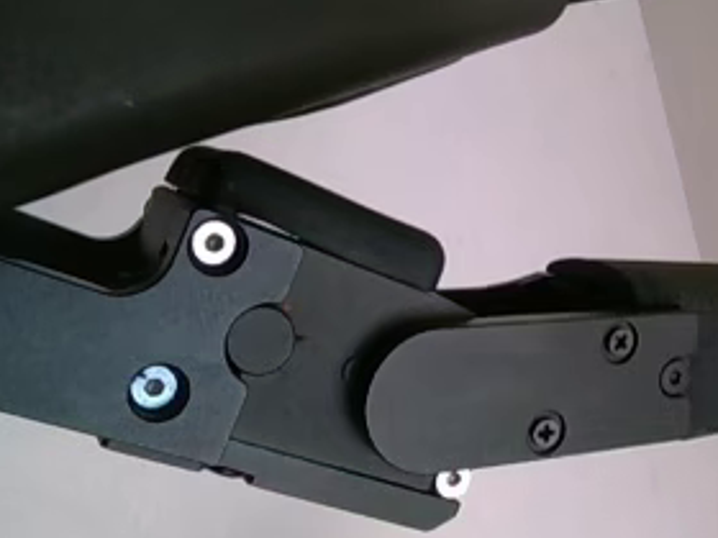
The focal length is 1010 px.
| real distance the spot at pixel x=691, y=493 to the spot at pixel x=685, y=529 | 0.5in |
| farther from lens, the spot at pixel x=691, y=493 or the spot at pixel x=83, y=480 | the spot at pixel x=691, y=493 |
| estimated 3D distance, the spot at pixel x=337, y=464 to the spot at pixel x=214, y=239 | 0.9in |
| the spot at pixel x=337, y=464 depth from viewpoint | 3.4in |
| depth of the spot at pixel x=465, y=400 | 3.4in |
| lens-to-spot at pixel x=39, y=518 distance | 6.7in |
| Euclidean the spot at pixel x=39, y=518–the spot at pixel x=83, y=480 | 0.4in |
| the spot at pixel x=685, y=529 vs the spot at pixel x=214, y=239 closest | the spot at pixel x=214, y=239 |
